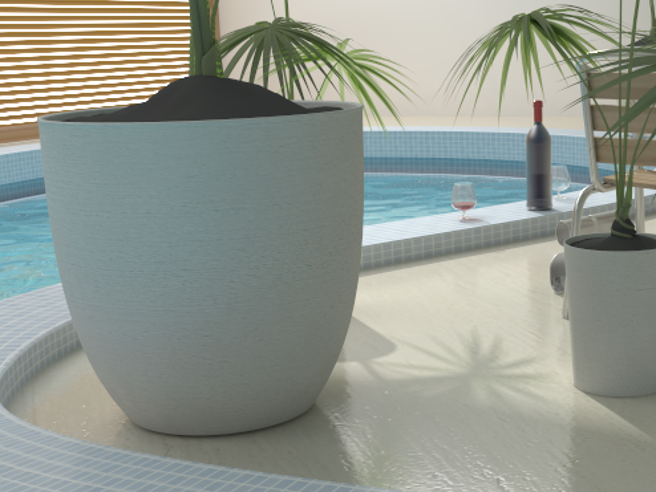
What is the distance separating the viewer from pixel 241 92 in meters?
2.38

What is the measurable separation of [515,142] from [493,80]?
277 centimetres

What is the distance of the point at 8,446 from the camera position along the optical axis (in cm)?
218

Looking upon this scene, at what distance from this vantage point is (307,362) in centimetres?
238

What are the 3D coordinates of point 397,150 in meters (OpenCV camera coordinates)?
(0.53, -0.72, 8.89)

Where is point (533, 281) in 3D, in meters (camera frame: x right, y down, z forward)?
(0.65, 0.11, 3.71)

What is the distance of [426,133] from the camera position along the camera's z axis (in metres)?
8.76

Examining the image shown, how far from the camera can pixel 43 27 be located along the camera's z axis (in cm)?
1066

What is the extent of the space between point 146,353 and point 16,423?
11.0 inches

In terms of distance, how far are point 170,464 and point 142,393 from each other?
13.6 inches

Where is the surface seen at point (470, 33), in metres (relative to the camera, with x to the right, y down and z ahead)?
(1.34, -2.00, 10.99)

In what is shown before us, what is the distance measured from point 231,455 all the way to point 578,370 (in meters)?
0.79

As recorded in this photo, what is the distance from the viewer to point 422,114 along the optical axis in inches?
448

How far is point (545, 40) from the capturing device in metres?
2.79

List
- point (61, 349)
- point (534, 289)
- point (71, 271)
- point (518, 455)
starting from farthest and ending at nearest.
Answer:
point (534, 289)
point (61, 349)
point (71, 271)
point (518, 455)

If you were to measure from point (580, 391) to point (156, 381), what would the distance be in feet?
3.02

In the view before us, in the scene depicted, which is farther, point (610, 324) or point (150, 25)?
point (150, 25)

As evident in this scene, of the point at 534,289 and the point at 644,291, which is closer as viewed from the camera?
the point at 644,291

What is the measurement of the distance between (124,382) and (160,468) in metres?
0.39

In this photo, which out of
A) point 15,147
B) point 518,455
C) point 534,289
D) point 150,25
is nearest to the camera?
point 518,455

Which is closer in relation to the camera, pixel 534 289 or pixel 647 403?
pixel 647 403

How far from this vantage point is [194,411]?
92.5 inches

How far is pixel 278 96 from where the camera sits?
7.88 feet
